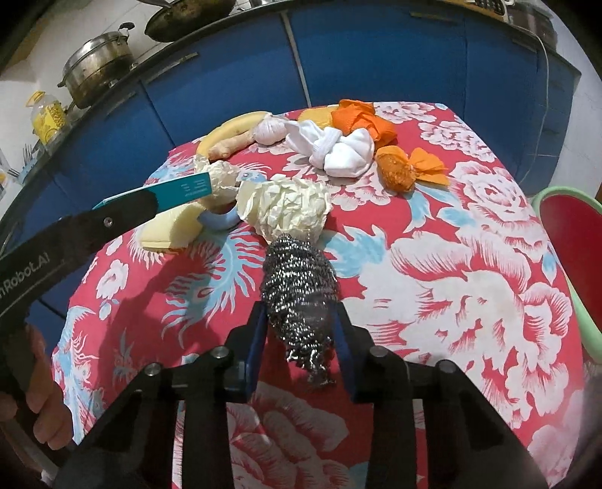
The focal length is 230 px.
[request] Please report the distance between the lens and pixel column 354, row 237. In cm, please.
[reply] The camera is 16.4 centimeters from pixel column 354, row 237.
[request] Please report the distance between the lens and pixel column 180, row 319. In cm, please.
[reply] The camera is 15.5 centimeters from pixel column 180, row 319.
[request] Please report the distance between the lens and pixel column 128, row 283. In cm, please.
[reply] The camera is 19.8 centimeters from pixel column 128, row 283.
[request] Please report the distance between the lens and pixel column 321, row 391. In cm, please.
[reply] The camera is 10.6 centimeters from pixel column 321, row 391.
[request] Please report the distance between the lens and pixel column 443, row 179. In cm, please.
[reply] The camera is 17.1 centimeters from pixel column 443, row 179.
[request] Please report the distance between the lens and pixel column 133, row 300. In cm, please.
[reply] The camera is 18.0 centimeters from pixel column 133, row 300.
